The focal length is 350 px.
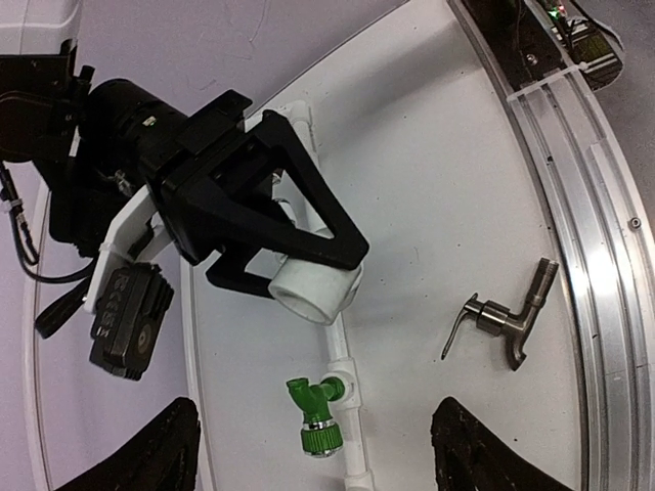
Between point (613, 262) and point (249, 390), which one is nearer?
point (613, 262)

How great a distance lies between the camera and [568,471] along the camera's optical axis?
219 mm

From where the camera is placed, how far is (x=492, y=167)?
1.098ft

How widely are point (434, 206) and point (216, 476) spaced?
0.670 meters

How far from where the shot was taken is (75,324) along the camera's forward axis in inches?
23.17

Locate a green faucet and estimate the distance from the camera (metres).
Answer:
[317,414], 0.296 metres

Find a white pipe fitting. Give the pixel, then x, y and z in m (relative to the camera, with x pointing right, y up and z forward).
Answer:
(312,285), at (-0.002, -0.020, 0.146)

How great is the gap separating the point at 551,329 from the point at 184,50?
2.235 ft

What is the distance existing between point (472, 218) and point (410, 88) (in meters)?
0.199

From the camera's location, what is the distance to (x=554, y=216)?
10.84 inches

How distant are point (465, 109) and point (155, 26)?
1.659 feet

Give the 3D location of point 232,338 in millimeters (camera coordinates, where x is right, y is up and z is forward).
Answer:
(-157, -181, 610)

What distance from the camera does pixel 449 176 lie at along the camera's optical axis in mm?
370

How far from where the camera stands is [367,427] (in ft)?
1.265

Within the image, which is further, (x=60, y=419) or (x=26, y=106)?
(x=60, y=419)

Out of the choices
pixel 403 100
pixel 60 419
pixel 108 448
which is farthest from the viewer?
pixel 108 448

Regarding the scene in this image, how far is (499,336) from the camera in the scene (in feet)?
0.995

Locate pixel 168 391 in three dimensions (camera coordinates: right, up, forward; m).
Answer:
(-0.336, -0.340, 0.682)

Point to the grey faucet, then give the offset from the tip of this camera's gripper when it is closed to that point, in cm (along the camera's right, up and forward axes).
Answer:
(507, 318), offset (17.3, -2.1, 19.0)

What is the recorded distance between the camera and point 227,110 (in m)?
0.157
